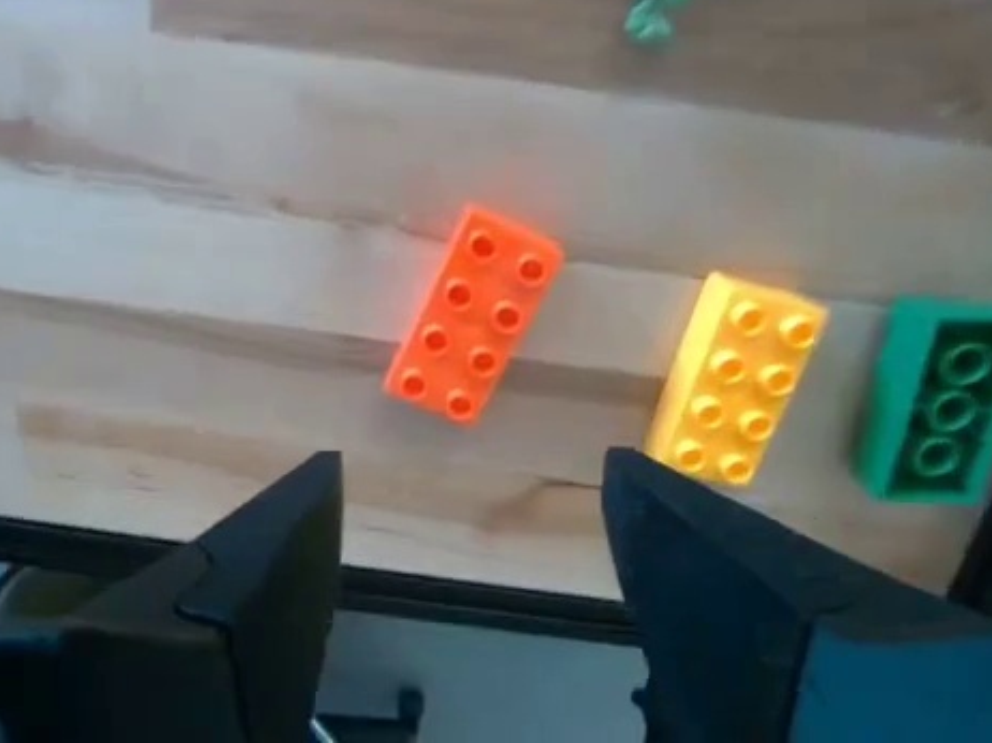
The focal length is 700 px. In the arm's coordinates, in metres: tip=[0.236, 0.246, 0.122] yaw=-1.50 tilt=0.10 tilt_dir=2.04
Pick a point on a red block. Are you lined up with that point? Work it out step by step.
Red block: pixel (471, 316)
Where the gripper would land: (483, 277)
Offset right in the picture ≈ -0.003 m
Offset up in the picture ≈ -0.012 m
Picture right, in the arm's axes = (cos(yaw), sin(yaw)) = (cos(-1.50), sin(-1.50)) = (0.071, -0.997)
Picture up, in the arm's axes = (-sin(yaw), cos(yaw)) = (0.997, 0.071)
Move = offset right × picture right + offset up × picture up = -0.003 × (0.071, -0.997) + (-0.012) × (0.997, 0.071) = (-0.012, 0.002) m
New position = tip + move = (0.236, 0.246) + (-0.012, 0.002) = (0.224, 0.248) m
Distance to move = √((-0.012)² + 0.002²) = 0.012 m
Lined up (within 0.02 m)? 0.012 < 0.02, so yes
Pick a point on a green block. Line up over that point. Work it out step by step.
Green block: pixel (943, 402)
Where the gripper would land: (483, 277)
Offset right in the picture ≈ 0.147 m
Offset up in the picture ≈ -0.037 m
Picture right, in the arm's axes = (cos(yaw), sin(yaw)) = (cos(-1.50), sin(-1.50)) = (0.071, -0.997)
Picture up, in the arm's axes = (-sin(yaw), cos(yaw)) = (0.997, 0.071)
Move = offset right × picture right + offset up × picture up = 0.147 × (0.071, -0.997) + (-0.037) × (0.997, 0.071) = (-0.026, -0.149) m
New position = tip + move = (0.236, 0.246) + (-0.026, -0.149) = (0.210, 0.097) m
Distance to move = √((-0.026)² + (-0.149)²) = 0.151 m
Lined up to begin with (within 0.02 m)? 0.151 ≥ 0.02, so no
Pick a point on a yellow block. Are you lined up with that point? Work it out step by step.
Yellow block: pixel (739, 379)
Where the gripper would land: (483, 277)
Offset right in the picture ≈ 0.080 m
Offset up in the picture ≈ -0.029 m
Picture right, in the arm's axes = (cos(yaw), sin(yaw)) = (cos(-1.50), sin(-1.50)) = (0.071, -0.997)
Picture up, in the arm's axes = (-sin(yaw), cos(yaw)) = (0.997, 0.071)
Move = offset right × picture right + offset up × picture up = 0.080 × (0.071, -0.997) + (-0.029) × (0.997, 0.071) = (-0.023, -0.082) m
New position = tip + move = (0.236, 0.246) + (-0.023, -0.082) = (0.213, 0.164) m
Distance to move = √((-0.023)² + (-0.082)²) = 0.085 m
Lined up (within 0.02 m)? 0.085 ≥ 0.02, so no
